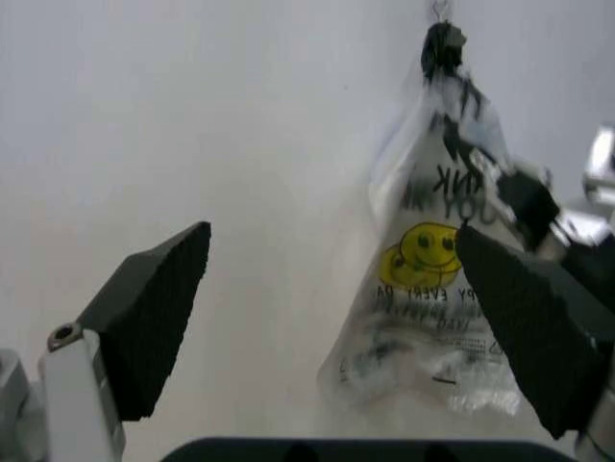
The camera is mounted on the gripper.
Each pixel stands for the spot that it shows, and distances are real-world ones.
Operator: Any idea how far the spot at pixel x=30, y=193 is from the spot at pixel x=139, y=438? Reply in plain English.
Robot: ~31.4 cm
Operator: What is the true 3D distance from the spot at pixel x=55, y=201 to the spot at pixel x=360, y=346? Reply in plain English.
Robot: Around 46.3 cm, point to point.
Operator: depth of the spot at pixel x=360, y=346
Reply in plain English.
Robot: Looks like 48.6 cm.
